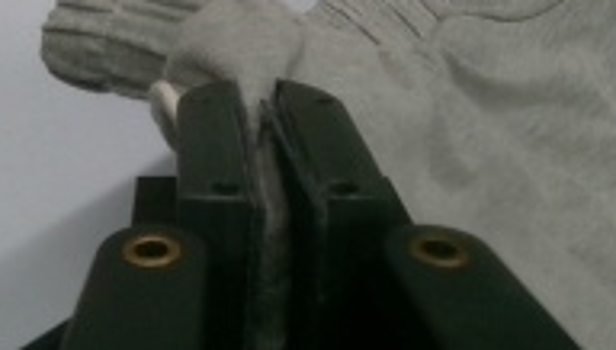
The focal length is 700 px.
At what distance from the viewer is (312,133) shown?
96mm

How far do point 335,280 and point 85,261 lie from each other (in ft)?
0.629

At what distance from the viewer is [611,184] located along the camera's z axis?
294 mm

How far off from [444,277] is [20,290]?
20.7cm

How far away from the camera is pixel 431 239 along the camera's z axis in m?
0.079

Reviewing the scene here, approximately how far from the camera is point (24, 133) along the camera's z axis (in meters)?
0.263

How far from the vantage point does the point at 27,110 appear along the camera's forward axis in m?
0.267

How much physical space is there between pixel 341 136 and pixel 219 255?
1.01 inches

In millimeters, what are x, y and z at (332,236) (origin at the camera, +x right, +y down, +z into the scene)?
(2, 7, 81)

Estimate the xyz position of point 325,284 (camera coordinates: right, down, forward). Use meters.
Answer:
(0.002, 0.012, 0.083)

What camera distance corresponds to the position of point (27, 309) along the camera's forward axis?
24.0 cm

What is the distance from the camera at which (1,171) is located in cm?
25.5

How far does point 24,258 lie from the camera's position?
0.246 meters

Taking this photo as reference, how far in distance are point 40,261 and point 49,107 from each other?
2.52 inches

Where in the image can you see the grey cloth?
[232, 43]
